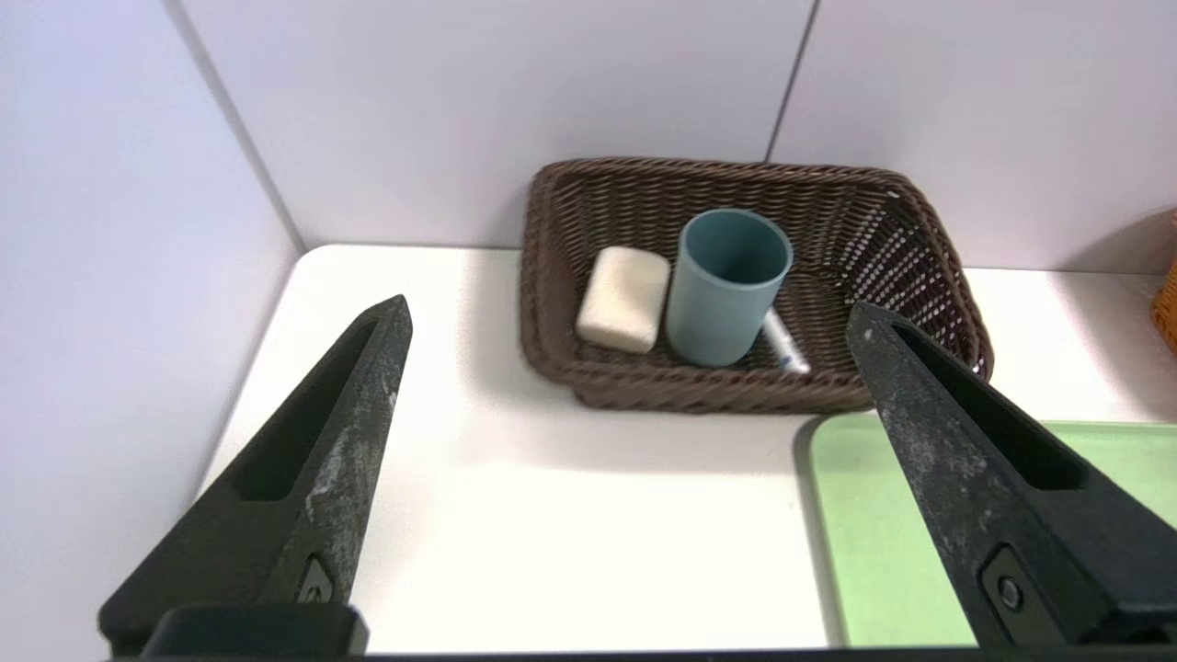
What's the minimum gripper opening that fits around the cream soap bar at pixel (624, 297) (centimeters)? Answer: About 6.1 cm.
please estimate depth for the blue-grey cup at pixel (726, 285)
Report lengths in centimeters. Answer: It's 39.3 cm away.
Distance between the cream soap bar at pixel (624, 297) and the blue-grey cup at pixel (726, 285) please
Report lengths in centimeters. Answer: Best guess: 9.4 cm.
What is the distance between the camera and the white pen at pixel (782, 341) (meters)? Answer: About 0.485 m from the camera.
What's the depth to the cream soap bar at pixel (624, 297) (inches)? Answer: It's about 18.2 in away.
